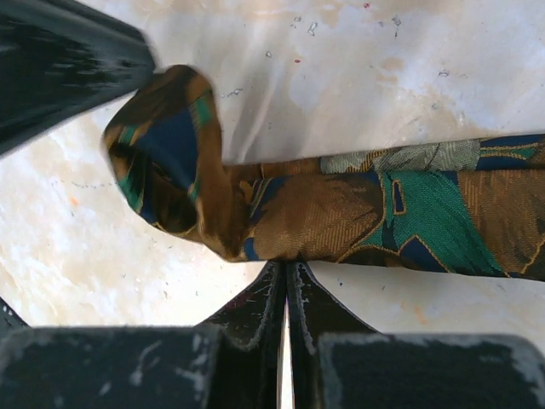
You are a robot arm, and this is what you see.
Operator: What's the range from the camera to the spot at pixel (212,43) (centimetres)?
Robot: Around 14.7 centimeters.
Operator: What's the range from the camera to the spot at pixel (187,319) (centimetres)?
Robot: Around 19.3 centimeters.
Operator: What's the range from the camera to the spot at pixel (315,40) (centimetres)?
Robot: Around 12.6 centimeters.
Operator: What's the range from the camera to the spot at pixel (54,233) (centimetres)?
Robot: Around 23.4 centimeters.
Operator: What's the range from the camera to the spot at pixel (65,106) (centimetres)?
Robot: Around 10.9 centimeters.
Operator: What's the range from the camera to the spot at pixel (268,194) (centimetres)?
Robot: Around 13.7 centimeters.
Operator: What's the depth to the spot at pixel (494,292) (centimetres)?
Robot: The camera is 11.6 centimeters from the spot at pixel (494,292).
